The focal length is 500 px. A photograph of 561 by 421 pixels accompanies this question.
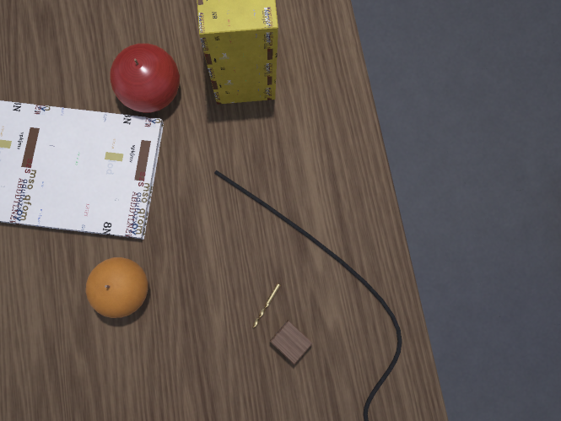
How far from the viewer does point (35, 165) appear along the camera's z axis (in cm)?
58.8

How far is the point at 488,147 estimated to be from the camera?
1533mm

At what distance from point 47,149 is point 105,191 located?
0.088m

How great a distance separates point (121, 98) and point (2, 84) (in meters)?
0.176

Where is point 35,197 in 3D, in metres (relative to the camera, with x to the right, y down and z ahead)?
(-0.287, -0.016, 0.581)

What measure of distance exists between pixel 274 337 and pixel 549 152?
4.309ft

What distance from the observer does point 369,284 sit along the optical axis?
1.920ft

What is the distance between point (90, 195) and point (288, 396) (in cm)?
32.2

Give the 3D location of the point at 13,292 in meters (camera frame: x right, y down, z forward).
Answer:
(-0.308, 0.094, 0.577)

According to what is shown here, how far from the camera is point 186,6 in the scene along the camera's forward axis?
25.43 inches

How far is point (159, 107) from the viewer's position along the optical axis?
584mm

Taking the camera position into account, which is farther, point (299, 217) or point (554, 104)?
point (554, 104)

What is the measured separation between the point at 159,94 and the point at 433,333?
3.737ft

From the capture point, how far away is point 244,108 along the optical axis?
0.623 meters

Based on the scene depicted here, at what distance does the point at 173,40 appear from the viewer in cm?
63.7

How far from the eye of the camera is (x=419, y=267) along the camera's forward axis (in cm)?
146.4

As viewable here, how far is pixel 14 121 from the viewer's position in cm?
59.7

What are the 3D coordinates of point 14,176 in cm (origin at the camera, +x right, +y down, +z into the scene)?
(-31.3, -4.0, 58.5)

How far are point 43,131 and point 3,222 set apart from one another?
0.385 feet
